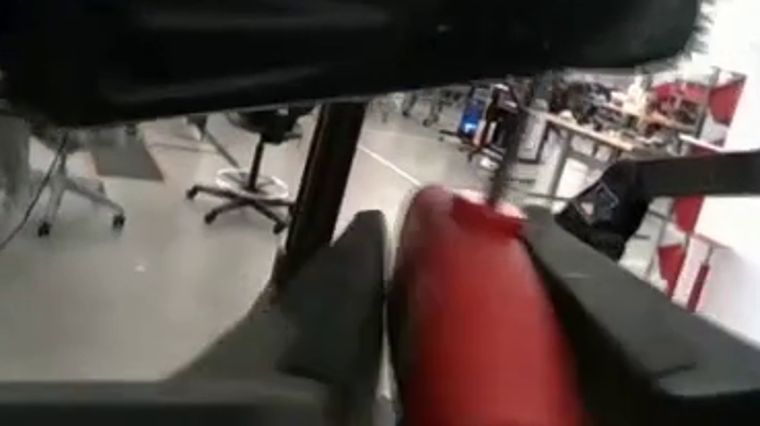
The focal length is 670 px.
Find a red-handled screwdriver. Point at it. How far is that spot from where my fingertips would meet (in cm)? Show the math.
Where the fingertips would meet: pixel (453, 246), depth ≈ 11.0 cm
Red-handled screwdriver: pixel (480, 352), depth ≈ 7.1 cm
Ahead = object depth − fingertip depth = 7.1 − 11.0 = -3.9 cm
Right of the fingertips ≈ -0.1 cm
Down from the fingertips ≈ 0.5 cm
Straight-line distance = √(ahead² + right² + down²) = √((-3.9)² + (-0.1)² + 0.5²) = 3.9 cm
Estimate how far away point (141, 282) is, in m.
2.675
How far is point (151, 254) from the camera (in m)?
2.908
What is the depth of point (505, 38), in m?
0.090
